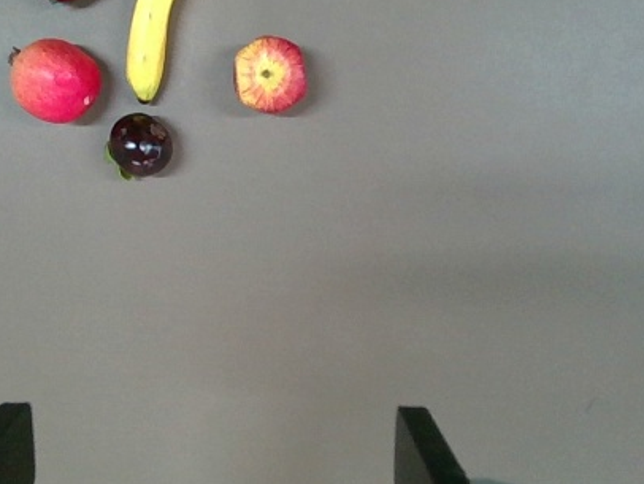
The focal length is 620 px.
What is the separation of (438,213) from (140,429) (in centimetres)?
39.2

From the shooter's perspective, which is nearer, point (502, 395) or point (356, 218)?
point (356, 218)

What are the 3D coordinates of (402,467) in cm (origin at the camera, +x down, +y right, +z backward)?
(5.2, 1.8, -14.9)

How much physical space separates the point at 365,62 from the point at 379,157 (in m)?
0.09

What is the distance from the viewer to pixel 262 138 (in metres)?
0.60

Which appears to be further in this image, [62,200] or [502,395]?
[502,395]

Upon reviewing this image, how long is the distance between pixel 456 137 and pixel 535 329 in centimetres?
21.5

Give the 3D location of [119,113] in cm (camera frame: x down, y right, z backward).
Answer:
(-12.9, -20.2, -59.1)

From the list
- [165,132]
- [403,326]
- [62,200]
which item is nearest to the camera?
[165,132]

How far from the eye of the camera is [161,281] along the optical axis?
2.067 feet

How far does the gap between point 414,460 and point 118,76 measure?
540 millimetres

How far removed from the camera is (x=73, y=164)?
0.60 meters

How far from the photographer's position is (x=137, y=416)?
0.66m

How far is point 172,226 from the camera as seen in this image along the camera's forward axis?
61.8cm

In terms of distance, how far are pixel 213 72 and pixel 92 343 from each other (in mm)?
313

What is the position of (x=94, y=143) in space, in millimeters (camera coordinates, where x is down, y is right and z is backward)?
(-99, -230, -596)

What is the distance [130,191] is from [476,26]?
37.5 centimetres

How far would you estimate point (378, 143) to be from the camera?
24.12 inches

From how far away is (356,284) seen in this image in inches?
25.28

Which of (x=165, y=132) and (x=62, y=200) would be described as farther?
(x=62, y=200)

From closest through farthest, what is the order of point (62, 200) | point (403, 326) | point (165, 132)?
point (165, 132) < point (62, 200) < point (403, 326)

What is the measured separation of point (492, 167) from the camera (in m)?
0.62

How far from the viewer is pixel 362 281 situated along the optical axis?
642 mm
